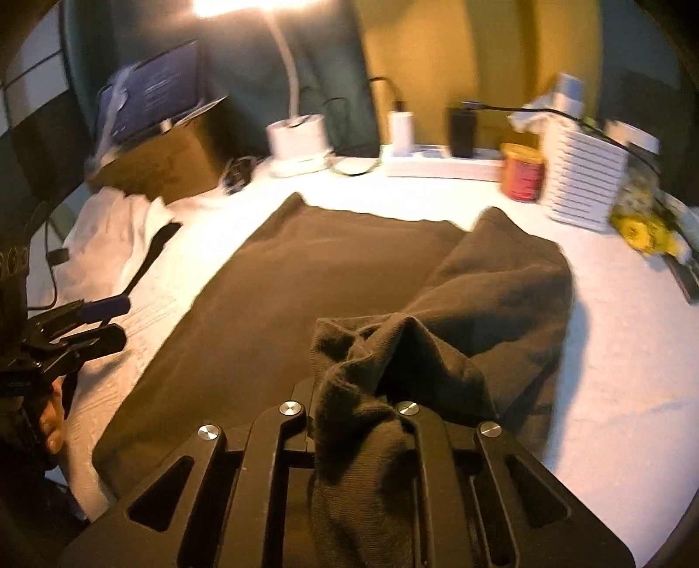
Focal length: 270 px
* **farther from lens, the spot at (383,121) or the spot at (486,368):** spot at (383,121)
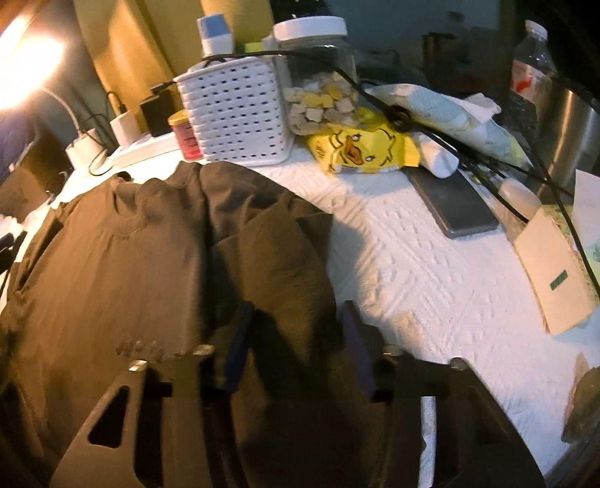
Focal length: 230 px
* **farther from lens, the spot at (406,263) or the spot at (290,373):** spot at (406,263)
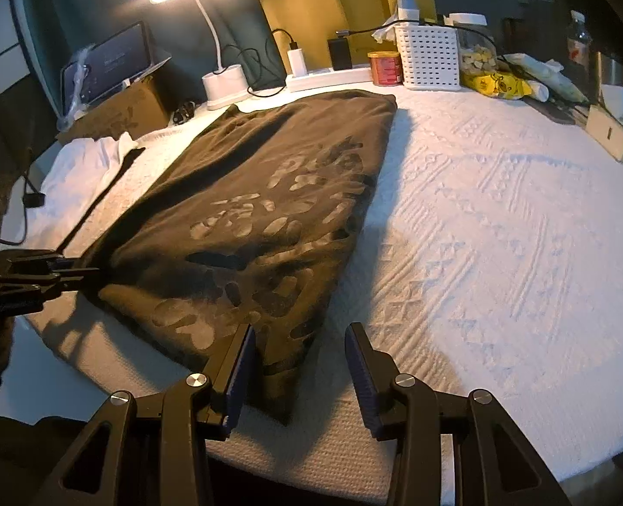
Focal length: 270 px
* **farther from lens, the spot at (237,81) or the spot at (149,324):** spot at (237,81)
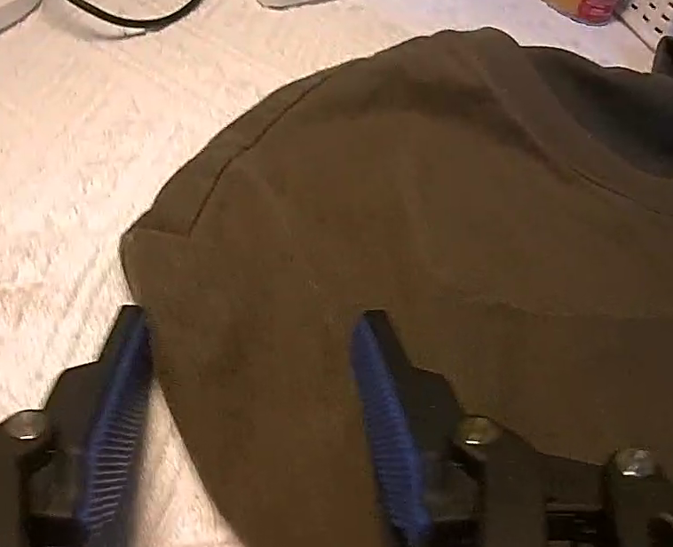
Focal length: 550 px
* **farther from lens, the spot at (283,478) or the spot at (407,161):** spot at (407,161)
